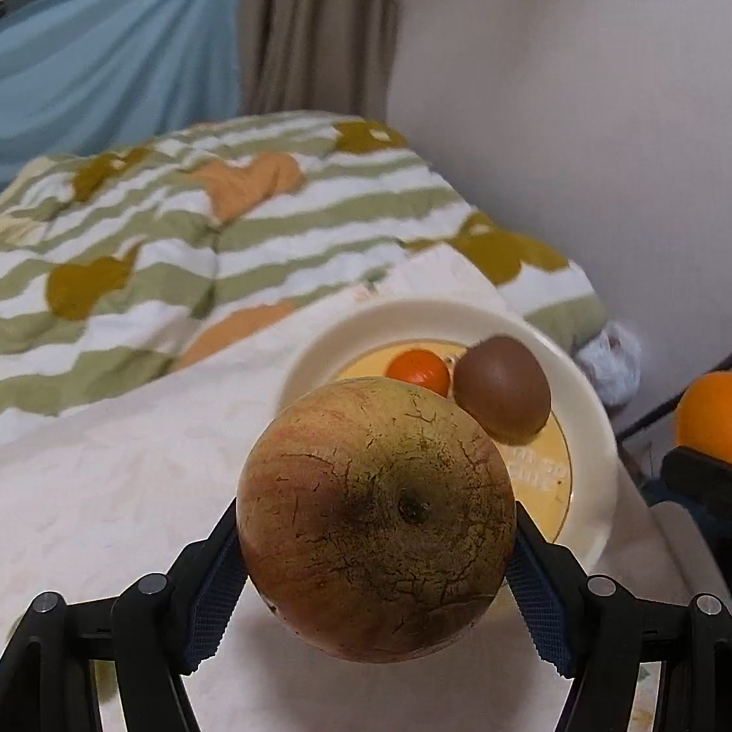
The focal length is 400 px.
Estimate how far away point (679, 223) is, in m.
0.476
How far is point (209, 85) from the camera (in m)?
0.921
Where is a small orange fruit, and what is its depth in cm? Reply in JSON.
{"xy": [419, 366], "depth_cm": 22.0}
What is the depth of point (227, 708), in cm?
14.5
